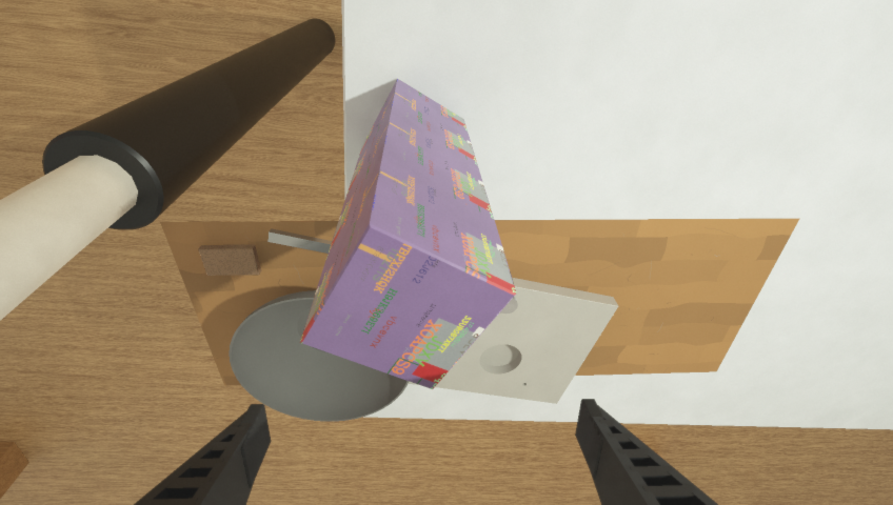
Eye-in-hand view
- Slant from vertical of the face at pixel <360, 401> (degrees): 31
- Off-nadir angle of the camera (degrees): 34
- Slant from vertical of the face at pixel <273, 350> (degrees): 51
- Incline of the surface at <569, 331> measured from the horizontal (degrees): 0
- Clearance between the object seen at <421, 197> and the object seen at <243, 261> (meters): 0.149
